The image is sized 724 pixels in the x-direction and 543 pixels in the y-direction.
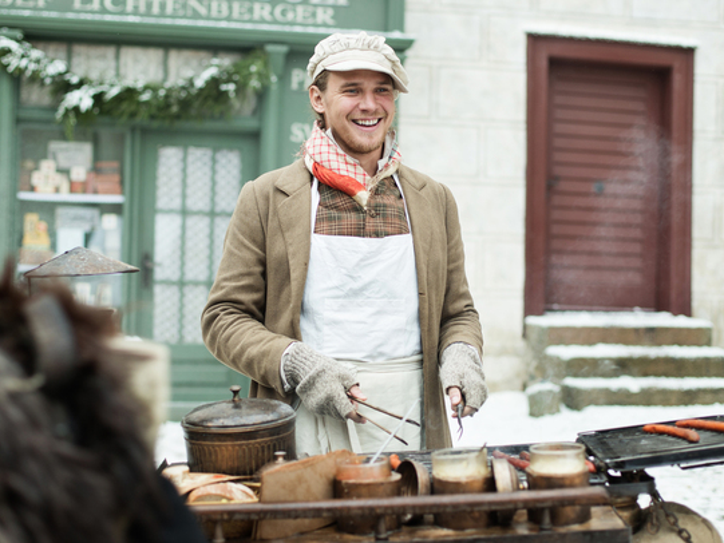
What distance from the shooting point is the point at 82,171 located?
5757 mm

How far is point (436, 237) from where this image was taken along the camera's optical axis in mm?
2375

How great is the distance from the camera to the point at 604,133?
6363mm

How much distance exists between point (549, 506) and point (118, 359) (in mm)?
961

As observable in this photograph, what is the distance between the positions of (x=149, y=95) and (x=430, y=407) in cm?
420

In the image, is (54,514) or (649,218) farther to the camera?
(649,218)

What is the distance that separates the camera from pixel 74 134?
5.70 meters

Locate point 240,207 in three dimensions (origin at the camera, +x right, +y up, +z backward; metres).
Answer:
(-0.41, 0.21, -2.27)

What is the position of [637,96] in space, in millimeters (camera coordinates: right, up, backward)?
(2638, 1671, -6439)

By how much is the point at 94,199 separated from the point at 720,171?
568 cm

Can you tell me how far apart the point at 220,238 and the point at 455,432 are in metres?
2.61

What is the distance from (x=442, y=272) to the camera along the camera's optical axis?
2369 mm

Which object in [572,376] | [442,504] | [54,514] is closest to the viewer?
[54,514]

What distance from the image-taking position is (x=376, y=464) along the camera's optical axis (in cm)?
146

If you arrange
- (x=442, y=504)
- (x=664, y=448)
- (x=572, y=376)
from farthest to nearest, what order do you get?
(x=572, y=376) > (x=664, y=448) > (x=442, y=504)

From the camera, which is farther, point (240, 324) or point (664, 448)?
point (240, 324)

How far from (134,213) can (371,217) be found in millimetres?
3953

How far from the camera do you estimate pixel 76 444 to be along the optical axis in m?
0.77

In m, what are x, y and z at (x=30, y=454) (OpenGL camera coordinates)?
(-0.35, -0.19, -0.72)

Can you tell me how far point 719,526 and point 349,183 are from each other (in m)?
2.84

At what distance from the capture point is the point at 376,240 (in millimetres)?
2279

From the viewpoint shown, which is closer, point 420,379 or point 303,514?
point 303,514

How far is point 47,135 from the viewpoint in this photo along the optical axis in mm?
5714
